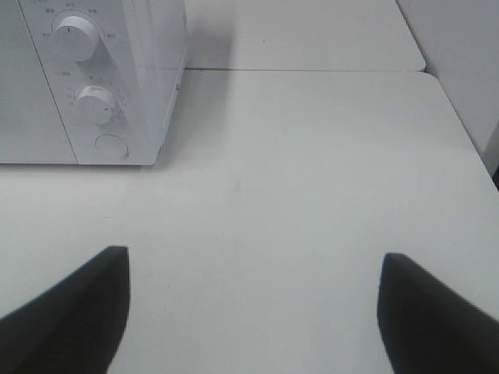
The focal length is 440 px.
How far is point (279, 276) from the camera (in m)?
0.422
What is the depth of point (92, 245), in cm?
45.3
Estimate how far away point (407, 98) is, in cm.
63.6
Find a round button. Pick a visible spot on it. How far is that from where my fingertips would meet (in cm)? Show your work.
Where the fingertips would meet: pixel (260, 280), depth ≈ 12.0 cm
Round button: pixel (76, 36), depth ≈ 39.9 cm
Ahead = object depth − fingertip depth = 39.9 − 12.0 = 27.9 cm
Right of the fingertips ≈ -16.3 cm
Down from the fingertips ≈ -14.6 cm
Straight-line distance = √(ahead² + right² + down²) = √(27.9² + (-16.3)² + (-14.6)²) = 35.5 cm
